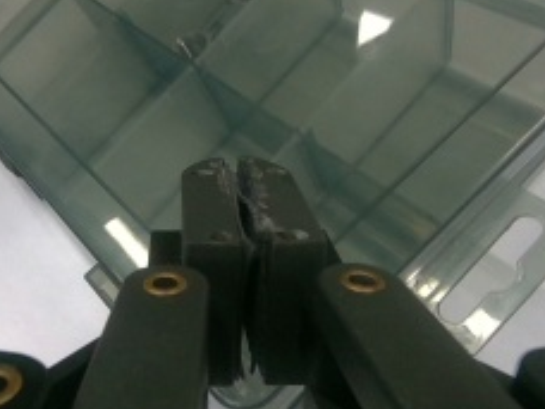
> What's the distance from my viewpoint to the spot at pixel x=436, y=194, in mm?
177 mm.
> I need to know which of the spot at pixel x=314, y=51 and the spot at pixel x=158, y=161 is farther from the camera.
The spot at pixel x=314, y=51 is farther.
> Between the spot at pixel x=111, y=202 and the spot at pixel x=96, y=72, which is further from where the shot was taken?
The spot at pixel x=96, y=72 is further.
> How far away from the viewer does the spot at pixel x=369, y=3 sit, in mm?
I'd estimate 201 mm.
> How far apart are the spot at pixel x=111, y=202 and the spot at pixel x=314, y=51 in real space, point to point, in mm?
I'd say 103 mm.
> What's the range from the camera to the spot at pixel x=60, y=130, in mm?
202 mm from the camera.
